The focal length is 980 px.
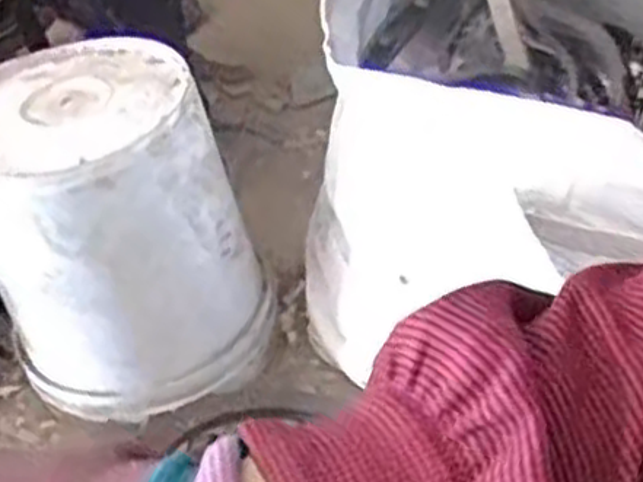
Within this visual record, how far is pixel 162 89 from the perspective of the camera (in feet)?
3.430

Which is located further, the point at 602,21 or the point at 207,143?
the point at 207,143

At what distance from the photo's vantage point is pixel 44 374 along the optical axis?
115.5 centimetres

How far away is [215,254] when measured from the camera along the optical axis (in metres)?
1.078

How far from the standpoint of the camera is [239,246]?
114.6 centimetres

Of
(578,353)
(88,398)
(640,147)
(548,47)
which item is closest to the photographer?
(578,353)

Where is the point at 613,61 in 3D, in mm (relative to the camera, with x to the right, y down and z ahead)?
(266, -164, 885)

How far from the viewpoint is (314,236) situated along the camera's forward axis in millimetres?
1232

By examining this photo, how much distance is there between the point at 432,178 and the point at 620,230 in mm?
187

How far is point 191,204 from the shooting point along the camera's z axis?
1.034 m

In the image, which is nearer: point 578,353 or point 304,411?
point 578,353

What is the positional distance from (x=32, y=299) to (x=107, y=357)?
0.101 metres

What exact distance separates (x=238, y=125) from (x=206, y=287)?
25.16 inches

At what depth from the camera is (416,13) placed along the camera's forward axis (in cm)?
110.0

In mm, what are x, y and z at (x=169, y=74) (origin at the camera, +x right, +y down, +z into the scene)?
(-161, -177, 1065)

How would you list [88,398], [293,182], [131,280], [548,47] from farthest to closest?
[293,182] → [88,398] → [131,280] → [548,47]

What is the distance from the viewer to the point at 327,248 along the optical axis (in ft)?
3.846

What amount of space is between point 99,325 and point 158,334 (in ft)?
0.204

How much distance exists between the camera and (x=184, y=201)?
1.025 meters

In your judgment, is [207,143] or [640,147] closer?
[640,147]

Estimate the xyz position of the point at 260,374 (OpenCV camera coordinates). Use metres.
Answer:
(-0.073, 0.160, 1.181)

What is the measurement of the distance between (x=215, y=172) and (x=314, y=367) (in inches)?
11.68

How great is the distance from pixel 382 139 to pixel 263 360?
437mm
